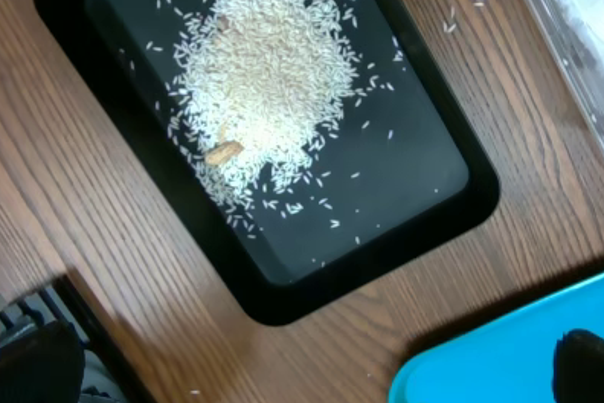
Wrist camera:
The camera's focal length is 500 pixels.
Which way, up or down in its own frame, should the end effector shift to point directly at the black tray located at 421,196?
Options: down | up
down
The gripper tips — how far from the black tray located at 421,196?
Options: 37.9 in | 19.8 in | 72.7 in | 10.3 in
10.3 in
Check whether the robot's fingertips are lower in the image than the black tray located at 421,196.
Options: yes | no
yes
